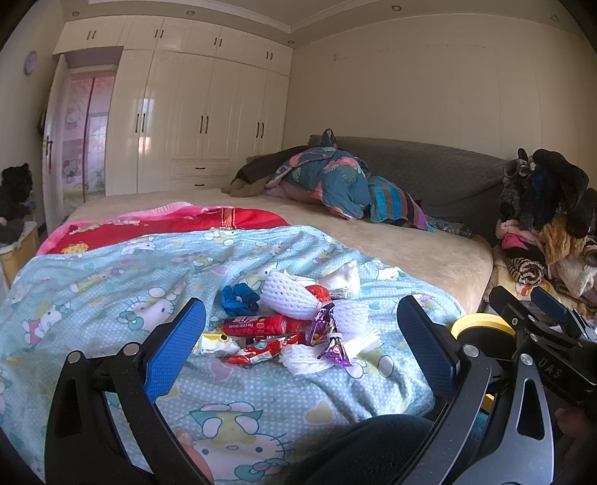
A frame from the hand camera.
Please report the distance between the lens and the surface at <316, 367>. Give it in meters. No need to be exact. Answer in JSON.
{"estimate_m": 0.25}
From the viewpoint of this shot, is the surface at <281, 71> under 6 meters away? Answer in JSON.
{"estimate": true}
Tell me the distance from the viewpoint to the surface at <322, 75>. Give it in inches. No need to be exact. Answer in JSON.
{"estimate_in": 97}
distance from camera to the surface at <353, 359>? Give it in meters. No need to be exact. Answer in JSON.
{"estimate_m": 0.29}
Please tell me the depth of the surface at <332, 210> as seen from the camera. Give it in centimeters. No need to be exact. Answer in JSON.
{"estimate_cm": 137}
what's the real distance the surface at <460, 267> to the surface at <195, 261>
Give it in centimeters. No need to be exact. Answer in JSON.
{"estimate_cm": 85}
